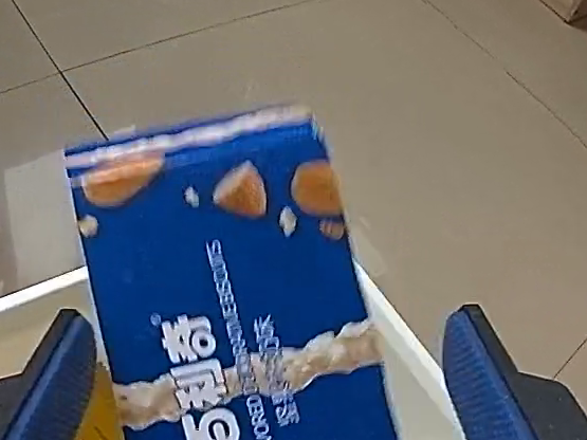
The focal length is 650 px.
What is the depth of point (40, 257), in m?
0.564
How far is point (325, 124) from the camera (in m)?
0.770
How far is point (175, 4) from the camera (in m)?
0.855
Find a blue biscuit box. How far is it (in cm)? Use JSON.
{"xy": [239, 338], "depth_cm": 11.0}
